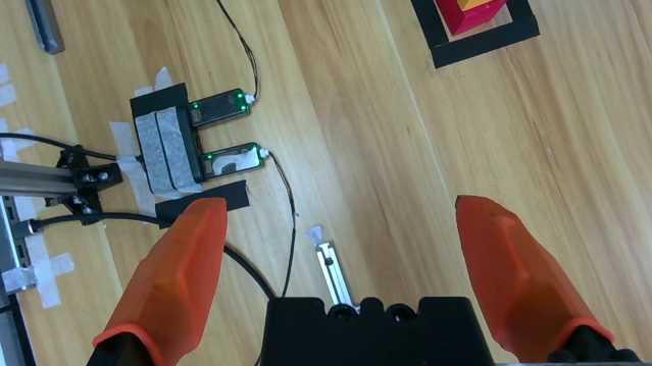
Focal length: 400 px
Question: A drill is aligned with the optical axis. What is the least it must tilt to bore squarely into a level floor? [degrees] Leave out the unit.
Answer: 4

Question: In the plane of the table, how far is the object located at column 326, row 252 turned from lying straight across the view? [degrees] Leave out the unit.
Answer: 69

